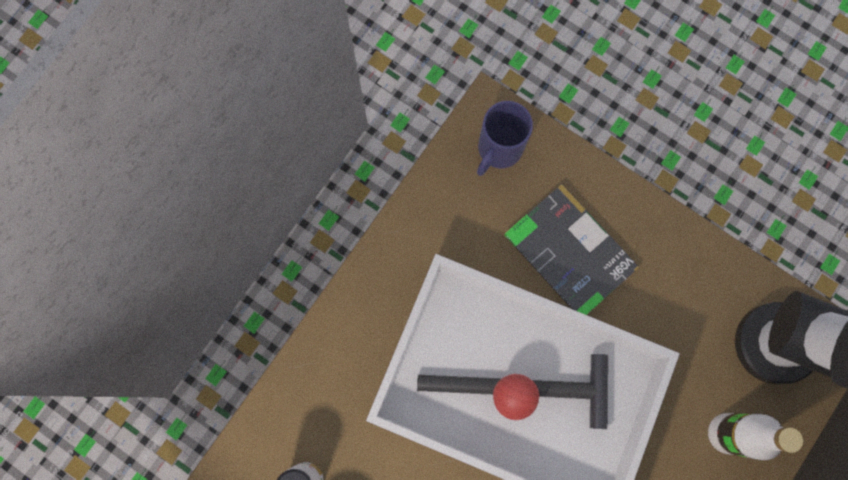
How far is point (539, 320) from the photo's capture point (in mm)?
1373

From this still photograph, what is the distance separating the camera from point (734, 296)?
1.384 meters

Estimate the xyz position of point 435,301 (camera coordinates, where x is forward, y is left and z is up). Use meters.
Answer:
(1.378, -0.018, -0.095)

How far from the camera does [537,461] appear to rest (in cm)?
133.6

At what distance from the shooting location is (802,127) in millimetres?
2319

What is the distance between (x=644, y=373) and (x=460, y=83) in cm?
117.5

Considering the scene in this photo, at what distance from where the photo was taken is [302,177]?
2.054 metres

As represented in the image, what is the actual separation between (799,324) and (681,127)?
1228 millimetres

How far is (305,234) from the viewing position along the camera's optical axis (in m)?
2.263

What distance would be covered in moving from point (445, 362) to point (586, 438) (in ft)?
0.784

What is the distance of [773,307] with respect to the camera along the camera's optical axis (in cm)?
134.6

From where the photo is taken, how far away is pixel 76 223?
119.5cm

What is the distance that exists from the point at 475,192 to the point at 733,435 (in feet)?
1.701

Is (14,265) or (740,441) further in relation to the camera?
(740,441)

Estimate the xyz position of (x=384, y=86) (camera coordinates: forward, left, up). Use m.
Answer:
(2.333, 0.103, 0.399)

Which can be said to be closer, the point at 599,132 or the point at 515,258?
the point at 515,258

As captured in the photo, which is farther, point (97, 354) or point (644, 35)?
point (644, 35)

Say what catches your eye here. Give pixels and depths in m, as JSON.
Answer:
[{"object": "mug", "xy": [504, 131], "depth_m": 1.425}, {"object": "hammer", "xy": [544, 388], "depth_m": 1.330}]
